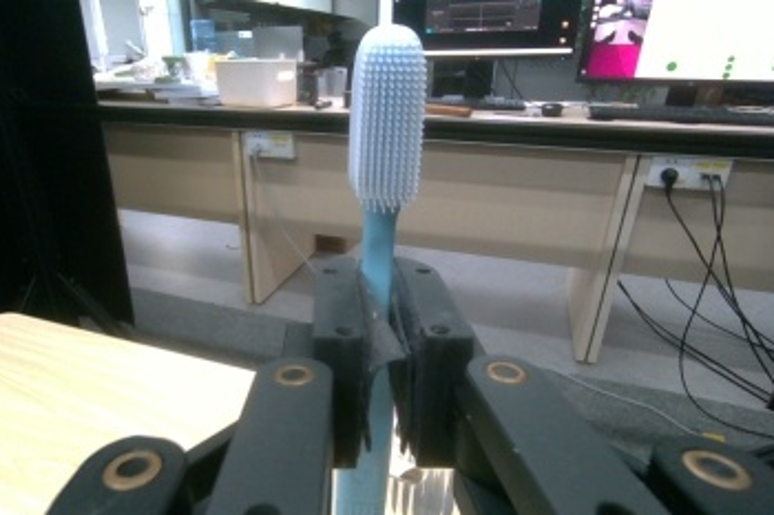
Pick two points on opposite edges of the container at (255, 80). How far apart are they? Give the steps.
True size: about 23.0 cm
Edge pixels: (220, 83), (295, 83)
Apparent size = 295 - 220 = 75 px
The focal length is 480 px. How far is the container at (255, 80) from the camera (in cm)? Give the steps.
Depth = focal length * true size / apparent size = 480 * 23.0 / 75 = 147.2 cm
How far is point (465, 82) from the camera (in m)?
1.662
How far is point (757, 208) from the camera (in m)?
1.130
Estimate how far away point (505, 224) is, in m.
1.355
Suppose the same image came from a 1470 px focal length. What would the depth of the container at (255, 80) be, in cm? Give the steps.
Depth = focal length * true size / apparent size = 1470 * 23.0 / 75 = 450.8 cm
